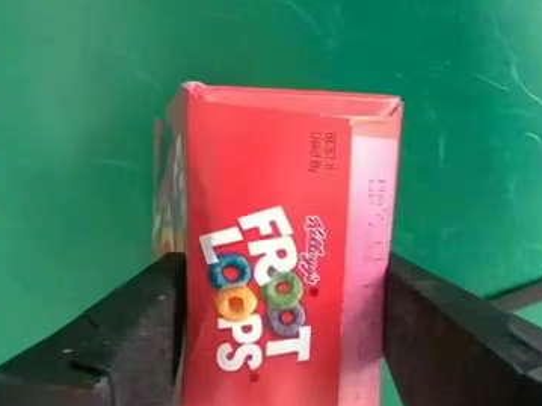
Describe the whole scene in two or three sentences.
A red Kellogg's Froot Loops box sits between two dark gripper fingers that come in from the lower left and lower right. Behind it is a green surface with some light scuffs and scratches.
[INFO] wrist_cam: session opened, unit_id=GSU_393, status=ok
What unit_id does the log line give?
GSU_393
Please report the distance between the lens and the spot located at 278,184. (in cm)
8.9
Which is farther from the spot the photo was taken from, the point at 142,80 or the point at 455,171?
point at 455,171
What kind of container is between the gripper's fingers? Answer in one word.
Box
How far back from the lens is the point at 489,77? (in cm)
22.9
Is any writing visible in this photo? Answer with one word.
Yes
